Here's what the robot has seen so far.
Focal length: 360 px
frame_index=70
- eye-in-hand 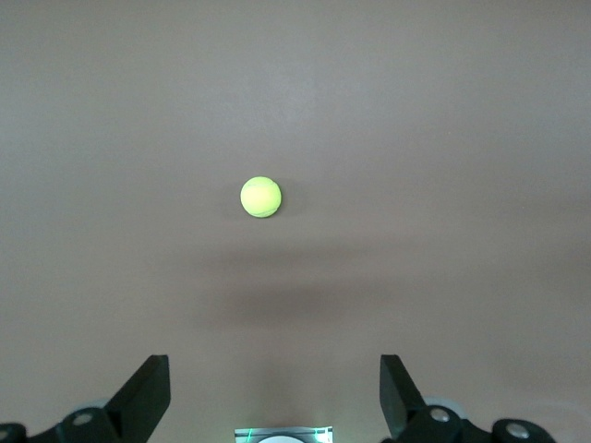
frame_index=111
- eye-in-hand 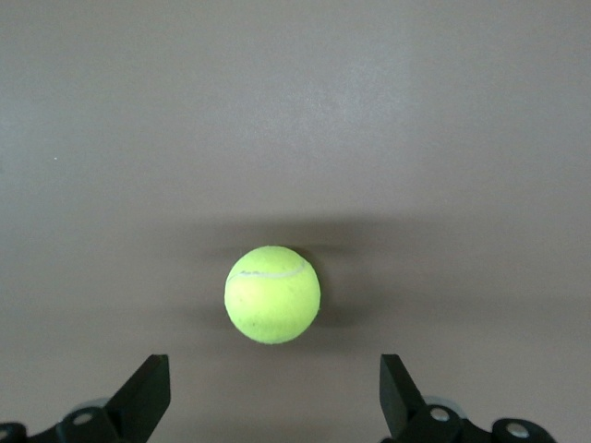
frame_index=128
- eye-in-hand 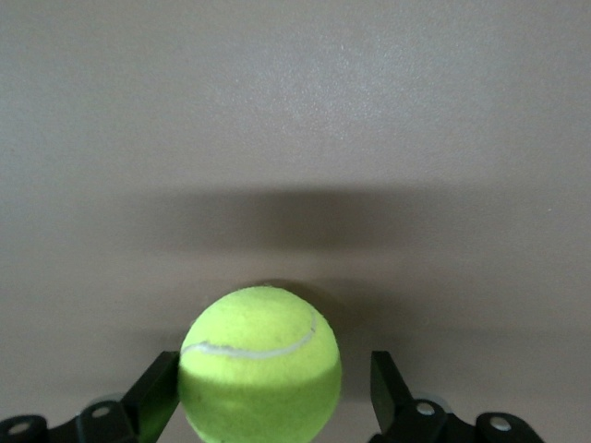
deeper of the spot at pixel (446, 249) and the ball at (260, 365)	spot at pixel (446, 249)
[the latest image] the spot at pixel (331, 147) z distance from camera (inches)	5.7
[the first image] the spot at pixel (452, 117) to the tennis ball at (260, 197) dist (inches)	13.4
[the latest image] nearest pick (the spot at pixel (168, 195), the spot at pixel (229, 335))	spot at pixel (229, 335)
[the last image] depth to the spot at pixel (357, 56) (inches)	5.4
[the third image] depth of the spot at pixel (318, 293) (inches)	6.3
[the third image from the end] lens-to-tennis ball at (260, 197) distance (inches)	22.5
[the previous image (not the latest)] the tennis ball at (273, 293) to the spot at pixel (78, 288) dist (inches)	6.8
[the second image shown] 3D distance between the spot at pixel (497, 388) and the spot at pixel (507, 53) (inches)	9.9
